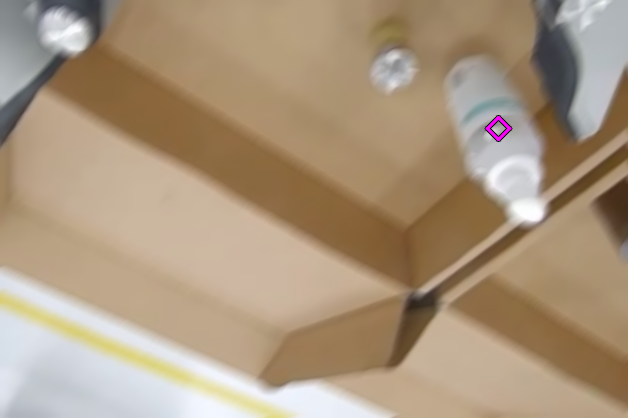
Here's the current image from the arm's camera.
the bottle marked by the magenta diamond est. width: 3.8 centimeters
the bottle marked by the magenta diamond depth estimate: 24.3 centimeters
